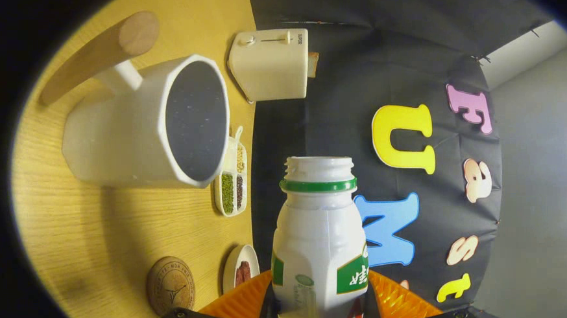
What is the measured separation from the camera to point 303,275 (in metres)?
0.087

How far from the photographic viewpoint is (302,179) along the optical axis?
9.7cm

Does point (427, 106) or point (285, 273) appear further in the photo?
point (427, 106)

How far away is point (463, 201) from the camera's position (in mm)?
729

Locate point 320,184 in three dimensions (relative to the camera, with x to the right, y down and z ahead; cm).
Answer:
(1.6, 1.3, 9.3)

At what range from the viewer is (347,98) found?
0.884 m

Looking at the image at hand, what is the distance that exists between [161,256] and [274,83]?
562mm

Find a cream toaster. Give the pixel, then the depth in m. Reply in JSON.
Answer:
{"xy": [270, 63], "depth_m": 0.506}

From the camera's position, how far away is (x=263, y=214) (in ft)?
2.564

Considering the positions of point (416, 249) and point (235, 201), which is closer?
point (235, 201)

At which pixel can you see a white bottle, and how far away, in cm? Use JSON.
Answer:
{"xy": [318, 251], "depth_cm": 8.7}

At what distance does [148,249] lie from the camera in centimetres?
18.1

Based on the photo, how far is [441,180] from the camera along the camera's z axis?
76.4 cm

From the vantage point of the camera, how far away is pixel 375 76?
917 millimetres

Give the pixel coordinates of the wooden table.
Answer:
(98, 238)

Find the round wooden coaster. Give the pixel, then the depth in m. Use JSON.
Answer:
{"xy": [170, 285], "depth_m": 0.187}

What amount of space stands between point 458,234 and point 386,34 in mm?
1397

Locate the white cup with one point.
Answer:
(130, 131)

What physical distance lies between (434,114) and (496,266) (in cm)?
117.7

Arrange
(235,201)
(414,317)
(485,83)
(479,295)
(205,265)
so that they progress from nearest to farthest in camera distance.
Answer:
1. (414,317)
2. (205,265)
3. (235,201)
4. (479,295)
5. (485,83)

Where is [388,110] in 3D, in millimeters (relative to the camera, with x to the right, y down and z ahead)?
(460, -271, 866)

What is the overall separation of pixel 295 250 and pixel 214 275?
1.010 ft
